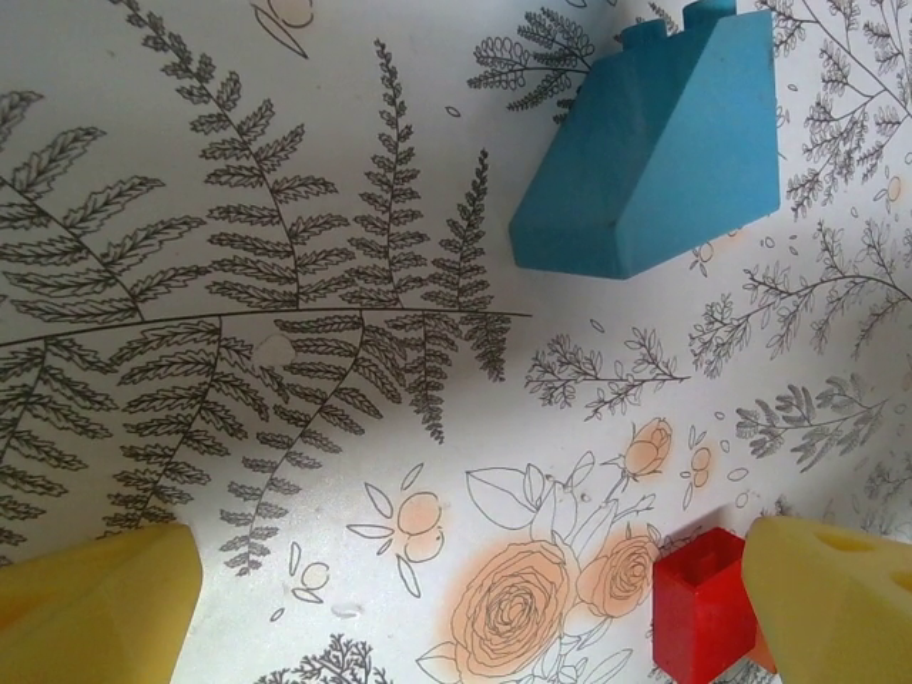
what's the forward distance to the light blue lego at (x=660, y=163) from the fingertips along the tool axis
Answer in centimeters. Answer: 3.1 centimeters.
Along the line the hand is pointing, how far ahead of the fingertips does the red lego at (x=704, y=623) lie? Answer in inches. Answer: 1.6 inches.
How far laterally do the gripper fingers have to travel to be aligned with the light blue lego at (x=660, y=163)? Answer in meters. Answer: 0.033 meters right.
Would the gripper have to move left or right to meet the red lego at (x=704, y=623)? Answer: Right.
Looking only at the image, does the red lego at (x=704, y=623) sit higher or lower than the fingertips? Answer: Lower.
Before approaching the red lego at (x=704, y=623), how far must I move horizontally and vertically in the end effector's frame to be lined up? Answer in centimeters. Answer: 6.9 centimeters right, then 7.2 centimeters down.
